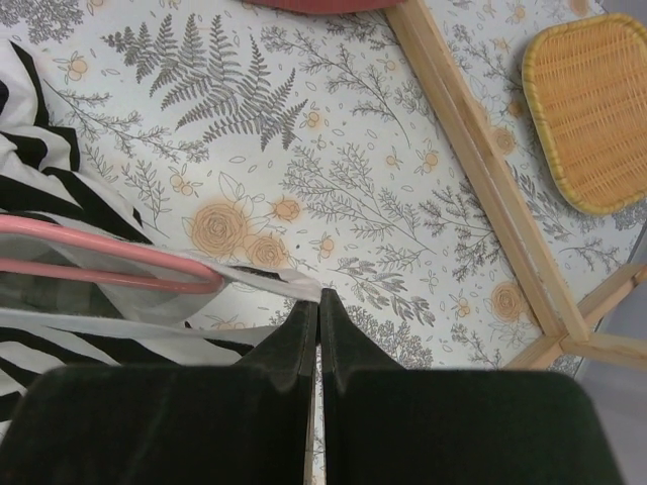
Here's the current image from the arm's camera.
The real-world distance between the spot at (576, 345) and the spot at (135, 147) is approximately 409 mm.
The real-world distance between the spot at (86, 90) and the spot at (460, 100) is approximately 295 mm.
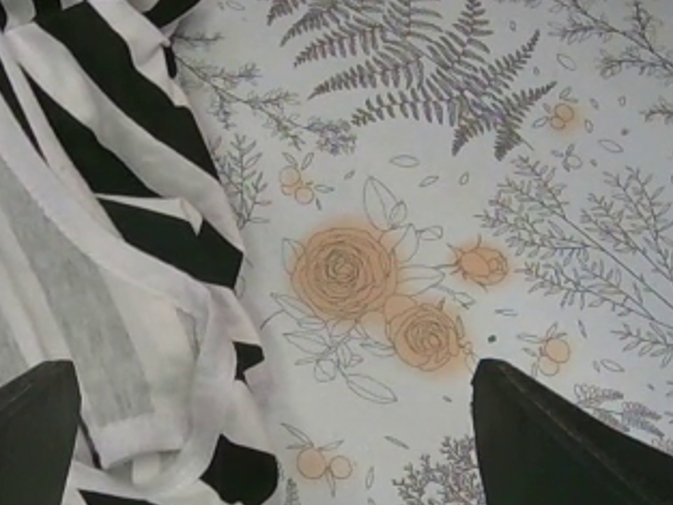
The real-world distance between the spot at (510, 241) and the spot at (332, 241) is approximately 74 mm.
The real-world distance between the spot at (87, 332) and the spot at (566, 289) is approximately 191 mm.
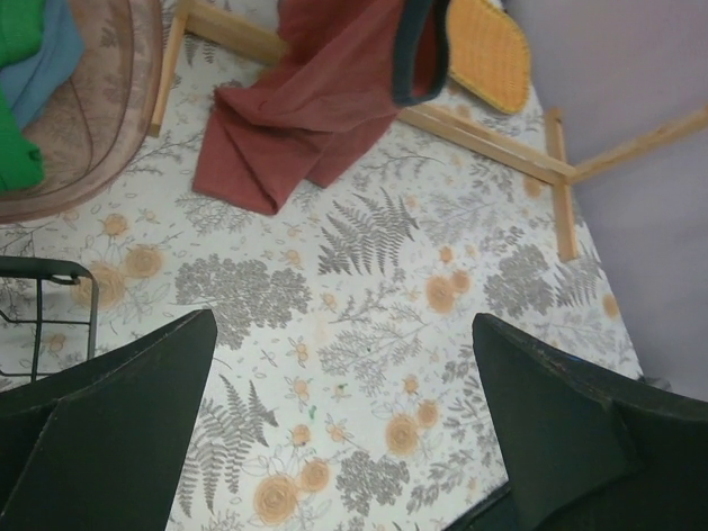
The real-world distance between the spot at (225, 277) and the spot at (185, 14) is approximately 261 mm.
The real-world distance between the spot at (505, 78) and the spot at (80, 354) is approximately 702 mm.
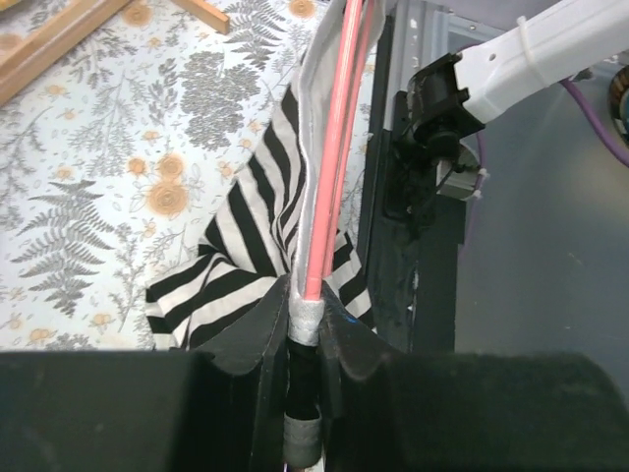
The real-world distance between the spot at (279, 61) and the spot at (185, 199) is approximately 246 mm.
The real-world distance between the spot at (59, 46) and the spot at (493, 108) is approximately 516 mm.
